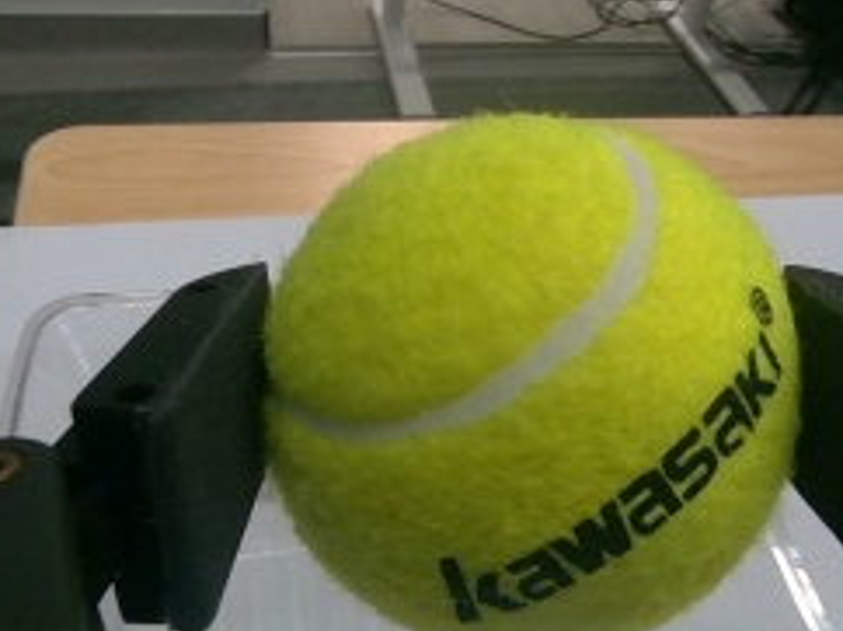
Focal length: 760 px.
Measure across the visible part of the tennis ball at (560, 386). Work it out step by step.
Real size ≈ 6.6 cm
Endpoints: (273, 386), (795, 386)
Apparent size = 795 − 273 = 522 px
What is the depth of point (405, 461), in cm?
8.5
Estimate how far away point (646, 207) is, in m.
0.086
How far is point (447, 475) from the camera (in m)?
0.083
